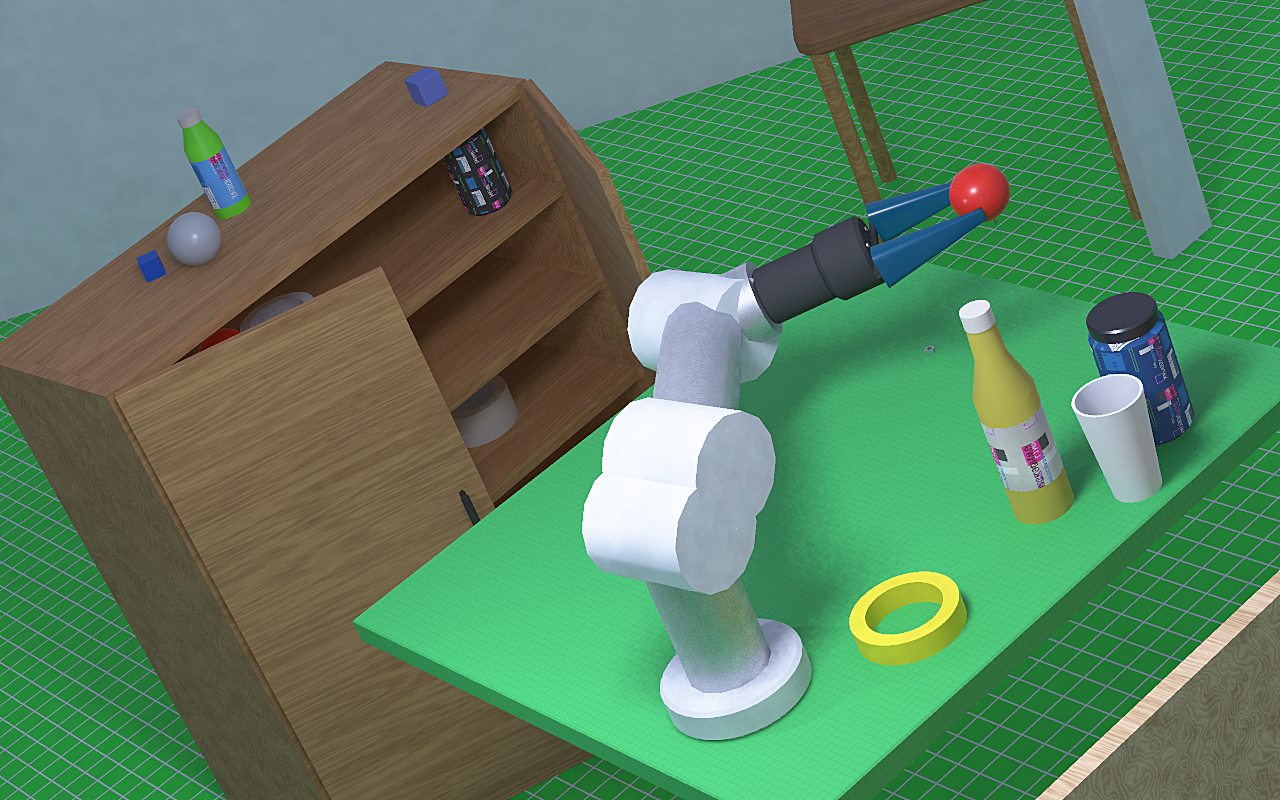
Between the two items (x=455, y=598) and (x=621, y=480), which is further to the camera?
(x=455, y=598)

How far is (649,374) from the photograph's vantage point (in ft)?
13.08

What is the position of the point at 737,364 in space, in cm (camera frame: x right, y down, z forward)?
(9.5, -3.5, 286.7)

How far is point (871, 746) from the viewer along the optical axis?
2616mm

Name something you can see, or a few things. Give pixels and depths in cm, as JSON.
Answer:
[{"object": "bottle", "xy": [1015, 423], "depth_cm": 274.6}, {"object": "jar", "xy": [1143, 356], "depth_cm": 278.5}]

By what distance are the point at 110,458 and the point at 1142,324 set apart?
138.8cm

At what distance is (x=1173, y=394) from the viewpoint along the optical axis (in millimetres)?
2816

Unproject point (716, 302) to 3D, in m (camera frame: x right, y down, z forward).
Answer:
(0.077, -0.098, 2.950)

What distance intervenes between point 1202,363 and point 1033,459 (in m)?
0.27

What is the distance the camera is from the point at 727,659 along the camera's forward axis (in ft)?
8.80

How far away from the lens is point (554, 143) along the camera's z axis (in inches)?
148.37

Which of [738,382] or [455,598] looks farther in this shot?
[455,598]

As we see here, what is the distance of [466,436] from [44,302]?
197.4 cm

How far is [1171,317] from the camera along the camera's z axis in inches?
167.07

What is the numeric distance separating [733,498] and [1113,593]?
1251 mm

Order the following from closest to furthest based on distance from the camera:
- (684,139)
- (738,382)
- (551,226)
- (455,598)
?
(738,382) → (455,598) → (551,226) → (684,139)

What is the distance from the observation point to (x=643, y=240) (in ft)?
16.54

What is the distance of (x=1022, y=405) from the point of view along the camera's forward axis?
274.0cm
